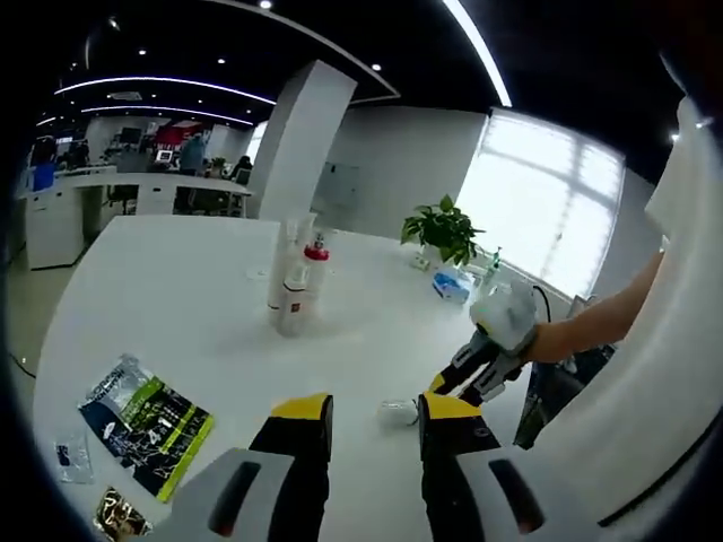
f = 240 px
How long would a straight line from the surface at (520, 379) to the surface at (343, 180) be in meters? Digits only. 3.26
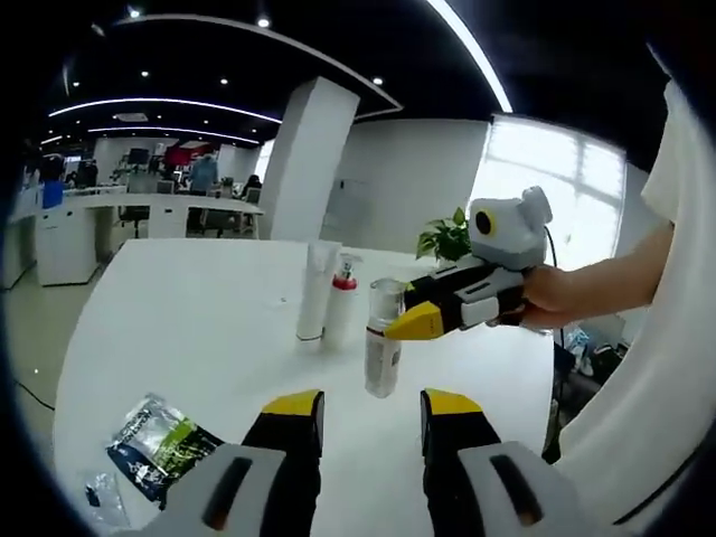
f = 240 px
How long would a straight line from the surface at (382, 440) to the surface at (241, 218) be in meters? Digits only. 3.38
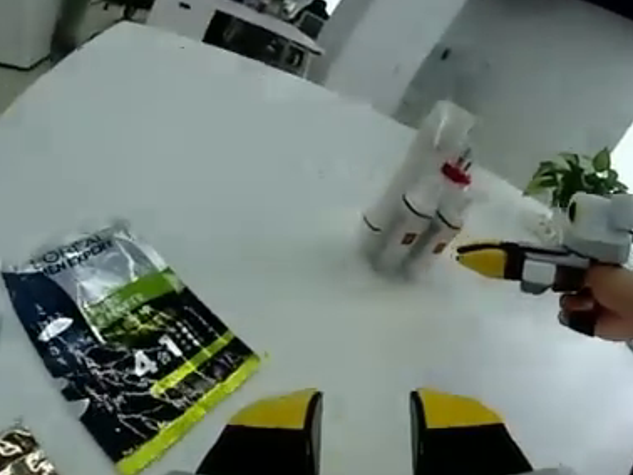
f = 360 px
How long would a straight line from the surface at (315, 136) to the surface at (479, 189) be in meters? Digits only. 0.63
